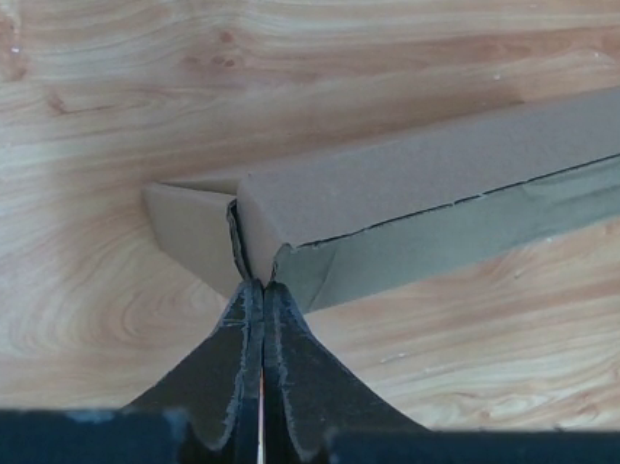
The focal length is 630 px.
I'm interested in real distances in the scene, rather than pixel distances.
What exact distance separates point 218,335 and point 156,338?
172 mm

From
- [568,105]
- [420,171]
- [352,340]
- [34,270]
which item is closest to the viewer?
[420,171]

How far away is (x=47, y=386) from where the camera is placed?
25.3 cm

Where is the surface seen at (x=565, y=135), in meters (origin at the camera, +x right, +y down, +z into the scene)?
(0.068, -0.026, 0.172)

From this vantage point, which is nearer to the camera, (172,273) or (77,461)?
(77,461)

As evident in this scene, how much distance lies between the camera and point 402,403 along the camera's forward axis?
0.32 metres

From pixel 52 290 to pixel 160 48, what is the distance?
111 millimetres

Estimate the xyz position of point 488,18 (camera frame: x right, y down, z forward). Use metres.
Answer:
(0.091, -0.110, 0.326)

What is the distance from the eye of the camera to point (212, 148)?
0.899 feet

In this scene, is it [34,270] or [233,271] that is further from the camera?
[34,270]

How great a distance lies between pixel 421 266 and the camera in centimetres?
16.9

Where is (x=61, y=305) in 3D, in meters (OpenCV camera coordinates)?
(-0.103, 0.030, 0.253)

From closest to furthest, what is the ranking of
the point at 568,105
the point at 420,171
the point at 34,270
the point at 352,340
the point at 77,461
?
the point at 77,461
the point at 420,171
the point at 568,105
the point at 34,270
the point at 352,340

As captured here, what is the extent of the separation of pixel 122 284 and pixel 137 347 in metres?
0.03

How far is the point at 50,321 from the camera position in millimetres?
252

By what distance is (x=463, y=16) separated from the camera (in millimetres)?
320

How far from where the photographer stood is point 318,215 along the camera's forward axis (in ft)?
0.46

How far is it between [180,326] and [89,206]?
2.58 inches

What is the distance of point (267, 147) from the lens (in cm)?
28.4

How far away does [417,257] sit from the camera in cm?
16.8

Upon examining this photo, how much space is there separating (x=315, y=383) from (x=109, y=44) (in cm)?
21.1

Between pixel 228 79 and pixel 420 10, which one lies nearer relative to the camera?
pixel 228 79

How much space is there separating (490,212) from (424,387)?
175 mm
